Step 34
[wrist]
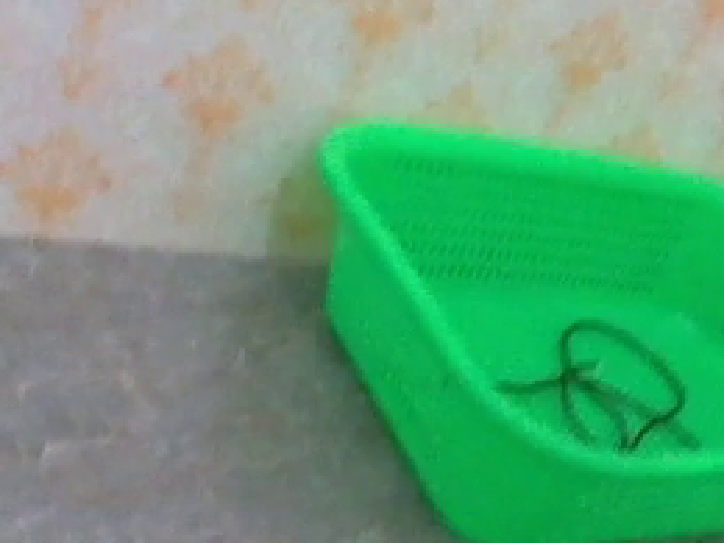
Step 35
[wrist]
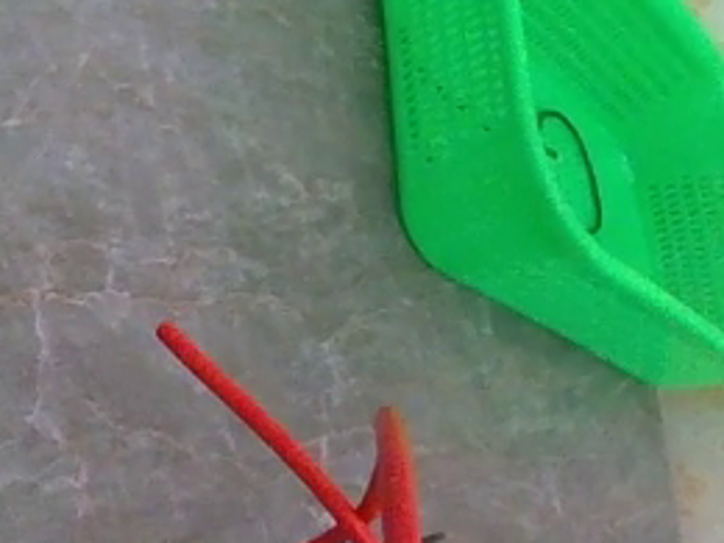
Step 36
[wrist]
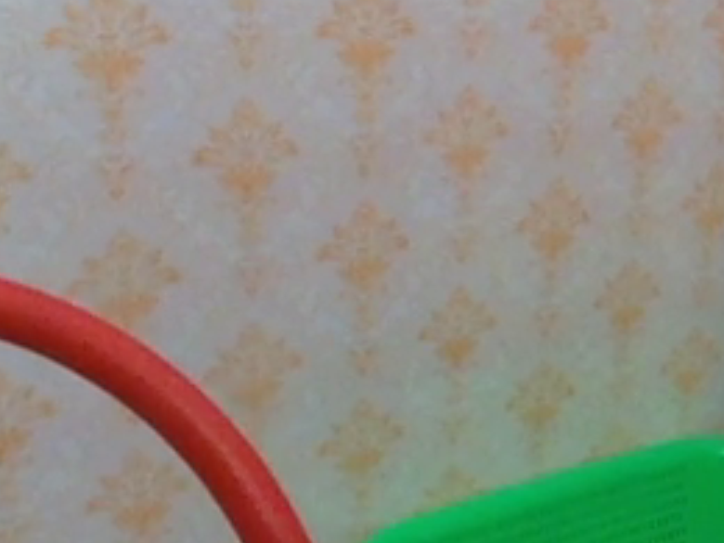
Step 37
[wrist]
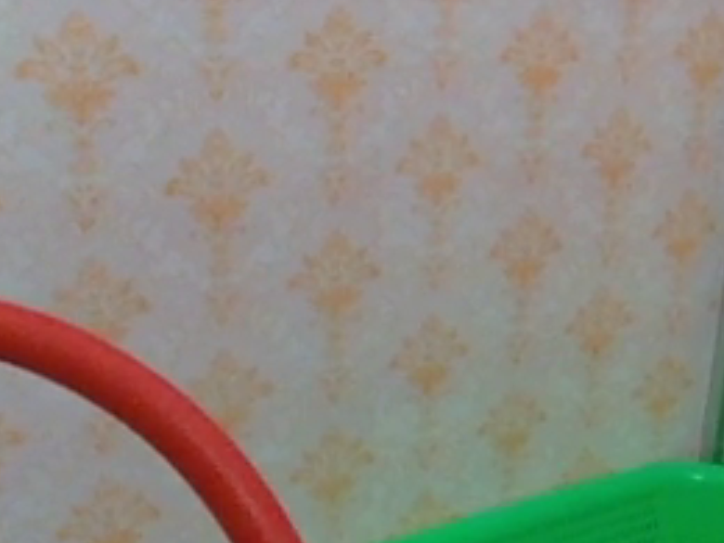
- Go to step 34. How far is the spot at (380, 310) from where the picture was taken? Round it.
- Roughly 52 cm.
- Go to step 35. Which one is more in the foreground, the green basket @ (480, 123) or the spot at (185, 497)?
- The spot at (185, 497) is closest.
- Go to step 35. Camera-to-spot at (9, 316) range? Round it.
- Somewhere near 34 cm.
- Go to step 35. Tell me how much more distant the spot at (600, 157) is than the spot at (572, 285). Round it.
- The spot at (600, 157) is 25 cm farther back.
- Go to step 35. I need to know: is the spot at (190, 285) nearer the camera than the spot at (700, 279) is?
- yes
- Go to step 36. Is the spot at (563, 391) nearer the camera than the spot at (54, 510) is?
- no
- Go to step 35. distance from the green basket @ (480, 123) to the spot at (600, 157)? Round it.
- Around 31 cm.
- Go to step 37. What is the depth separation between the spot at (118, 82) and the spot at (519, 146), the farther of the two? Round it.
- 14 cm more distance.
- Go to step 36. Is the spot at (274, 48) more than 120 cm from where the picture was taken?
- no
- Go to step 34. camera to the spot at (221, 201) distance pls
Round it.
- Its depth is about 61 cm.
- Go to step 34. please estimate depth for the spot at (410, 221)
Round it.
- Depth: 63 cm.
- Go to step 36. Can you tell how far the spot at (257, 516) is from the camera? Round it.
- The spot at (257, 516) sits about 6 cm away.
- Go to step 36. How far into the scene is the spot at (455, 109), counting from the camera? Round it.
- Somewhere near 65 cm.
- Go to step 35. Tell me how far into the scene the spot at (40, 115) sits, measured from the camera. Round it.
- Estimated at 39 cm.
